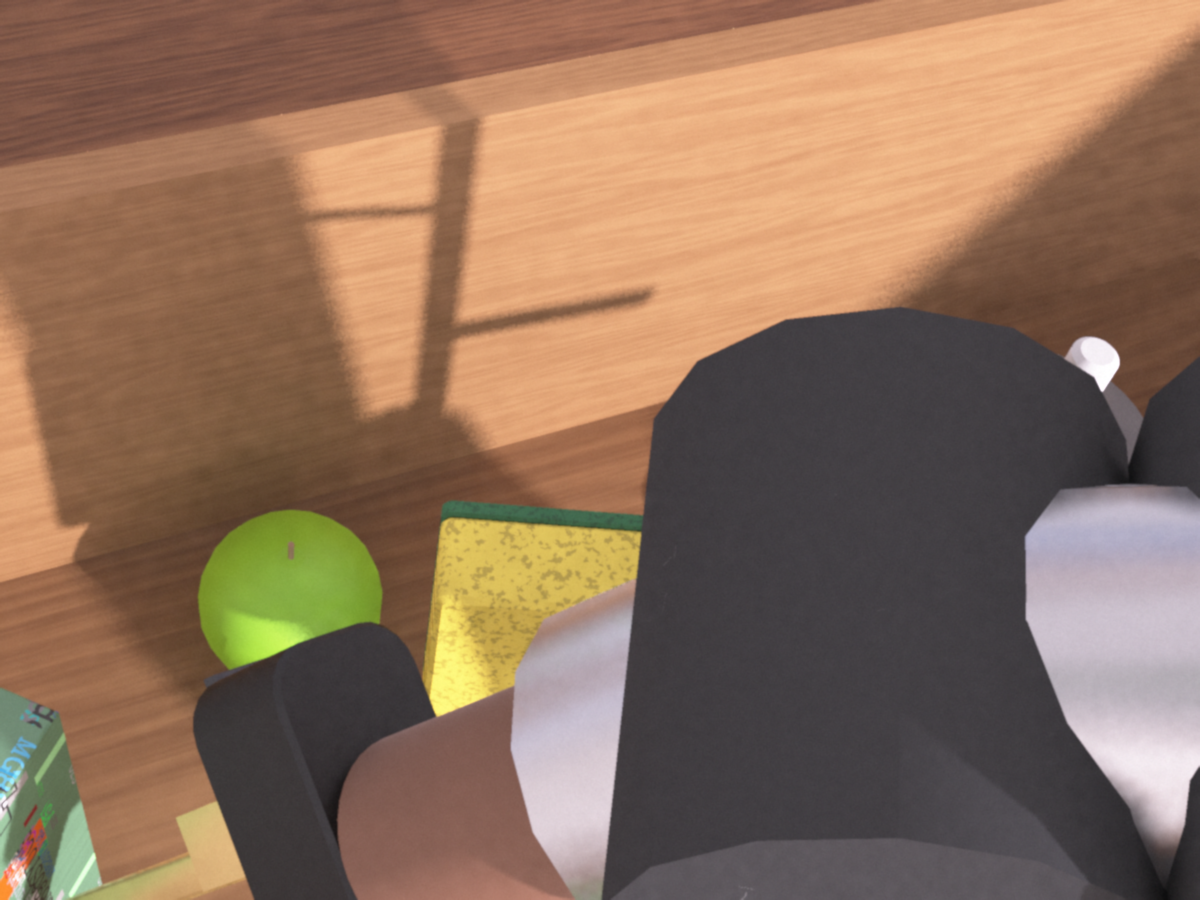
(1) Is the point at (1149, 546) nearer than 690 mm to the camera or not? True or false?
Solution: True
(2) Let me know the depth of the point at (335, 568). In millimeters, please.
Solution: 697 mm
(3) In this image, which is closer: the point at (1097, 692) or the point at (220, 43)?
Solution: The point at (1097, 692)
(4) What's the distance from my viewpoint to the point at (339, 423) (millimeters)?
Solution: 754 mm
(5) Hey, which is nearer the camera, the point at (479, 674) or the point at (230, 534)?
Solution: The point at (479, 674)
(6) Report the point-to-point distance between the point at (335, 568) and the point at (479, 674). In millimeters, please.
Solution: 151 mm
